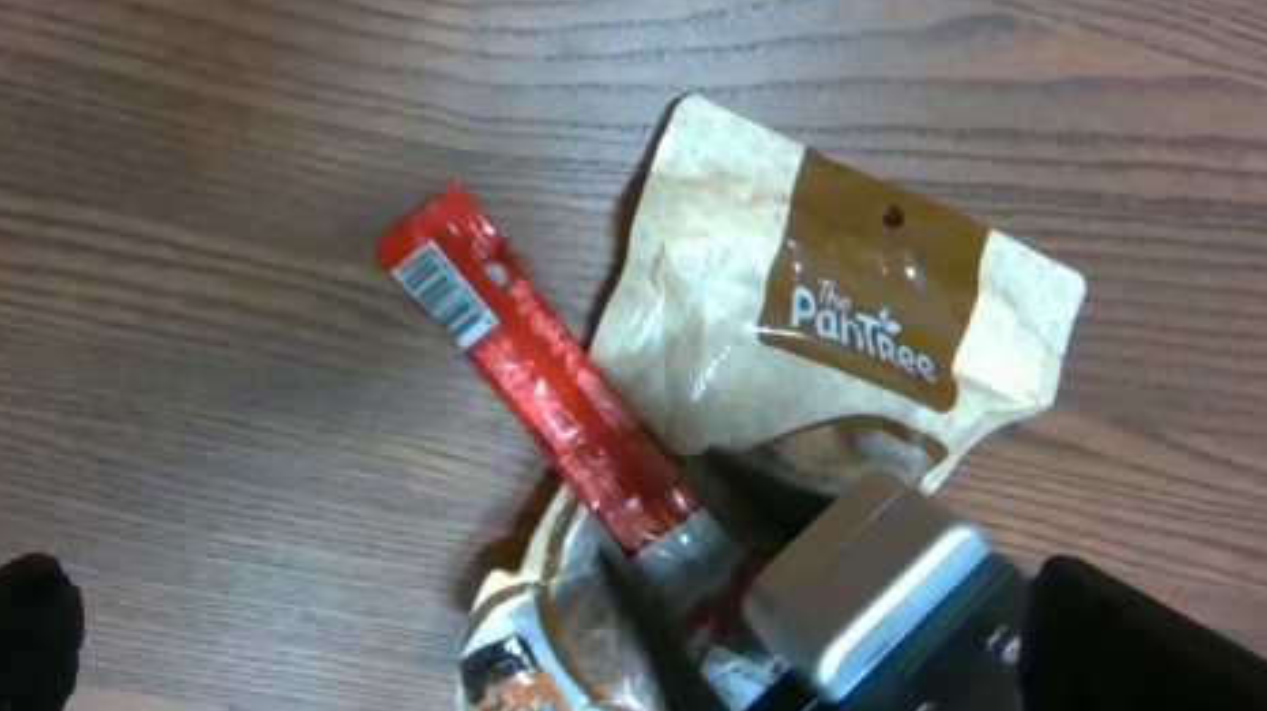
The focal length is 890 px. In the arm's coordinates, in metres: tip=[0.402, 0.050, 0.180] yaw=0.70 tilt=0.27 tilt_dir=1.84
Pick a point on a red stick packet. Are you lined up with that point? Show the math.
Red stick packet: at (445, 254)
Going straight down, the gripper lands at: (467, 281)
Offset right in the image ≈ -0.006 m
Offset up in the image ≈ 0.008 m
Image right, in the arm's axes = (cos(yaw), sin(yaw)) = (cos(0.70), sin(0.70)) = (0.765, 0.644)
Image up, in the arm's axes = (-sin(yaw), cos(yaw)) = (-0.644, 0.765)
Move = offset right × image right + offset up × image up = -0.006 × (0.765, 0.644) + 0.008 × (-0.644, 0.765) = (-0.010, 0.002) m
New position = tip + move = (0.402, 0.050) + (-0.010, 0.002) = (0.392, 0.052) m
Distance to move = √((-0.010)² + 0.002²) = 0.010 m
Lined up (within 0.02 m)? 0.010 < 0.02, so yes
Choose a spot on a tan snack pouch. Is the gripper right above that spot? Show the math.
Tan snack pouch: at (835, 333)
Going straight down, the gripper lands at: (467, 281)
Offset right in the image ≈ 0.110 m
Offset up in the image ≈ -0.013 m
Image right, in the arm's axes = (cos(yaw), sin(yaw)) = (cos(0.70), sin(0.70)) = (0.765, 0.644)
Image up, in the arm's axes = (-sin(yaw), cos(yaw)) = (-0.644, 0.765)
Move = offset right × image right + offset up × image up = 0.110 × (0.765, 0.644) + (-0.013) × (-0.644, 0.765) = (0.093, 0.061) m
New position = tip + move = (0.402, 0.050) + (0.093, 0.061) = (0.495, 0.111) m
Distance to move = √(0.093² + 0.061²) = 0.111 m
Lined up (within 0.02 m)? 0.111 ≥ 0.02, so no
